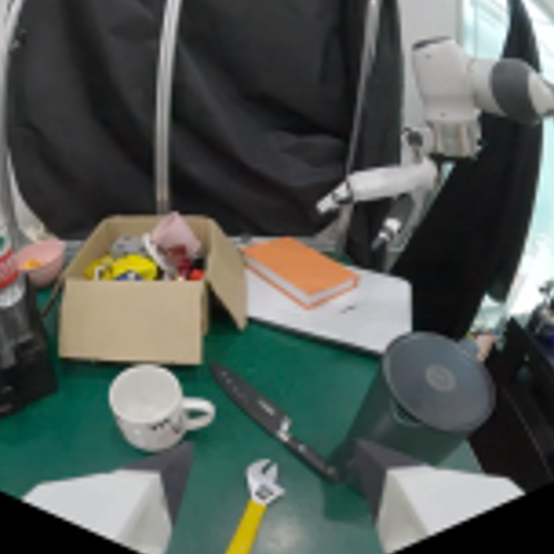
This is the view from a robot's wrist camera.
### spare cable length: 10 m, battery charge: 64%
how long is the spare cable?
The spare cable is 10 m long.

### distance camera the spot at pixel (x=147, y=140)
67.6 cm

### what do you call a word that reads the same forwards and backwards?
It's called a palindrome.

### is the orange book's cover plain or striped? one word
Plain

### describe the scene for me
A green table holds a box of odds and ends, a mug, a knife, a yellow-handled wrench, an orange book and a dark grey container, with a robot arm and black curtains behind.

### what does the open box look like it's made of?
brown cardboard

